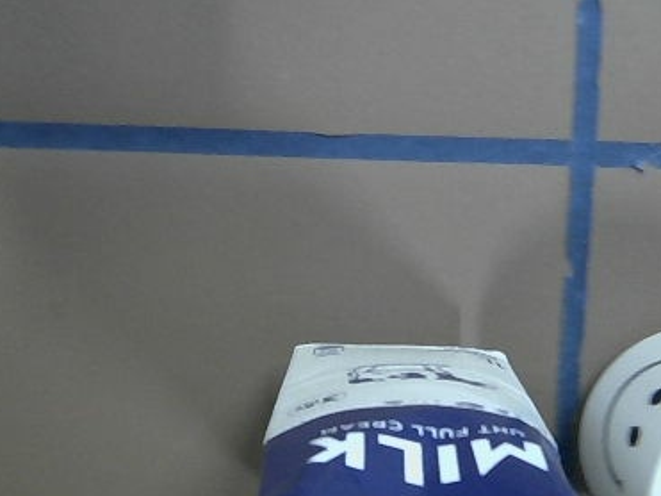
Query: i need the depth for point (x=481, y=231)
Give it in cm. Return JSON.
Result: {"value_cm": 31.7}
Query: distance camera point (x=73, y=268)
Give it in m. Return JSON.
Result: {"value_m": 0.317}
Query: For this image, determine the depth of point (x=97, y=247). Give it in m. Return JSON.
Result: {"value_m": 0.317}
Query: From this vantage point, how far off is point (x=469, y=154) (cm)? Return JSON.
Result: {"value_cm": 31.5}
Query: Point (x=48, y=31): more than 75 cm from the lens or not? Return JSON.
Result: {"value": false}
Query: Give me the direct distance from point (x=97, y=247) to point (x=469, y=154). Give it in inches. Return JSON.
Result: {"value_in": 5.7}
